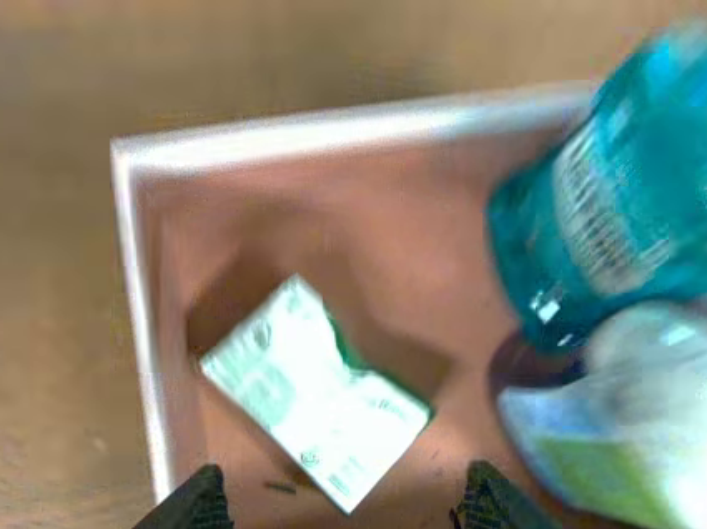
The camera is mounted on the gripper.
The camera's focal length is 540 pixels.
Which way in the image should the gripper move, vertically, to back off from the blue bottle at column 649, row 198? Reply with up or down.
Down
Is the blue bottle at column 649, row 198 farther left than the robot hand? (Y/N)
N
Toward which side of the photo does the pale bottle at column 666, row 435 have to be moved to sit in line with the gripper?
Left
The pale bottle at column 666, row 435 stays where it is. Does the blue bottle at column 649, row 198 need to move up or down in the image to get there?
Down
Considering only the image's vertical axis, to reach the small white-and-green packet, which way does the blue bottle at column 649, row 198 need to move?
Down
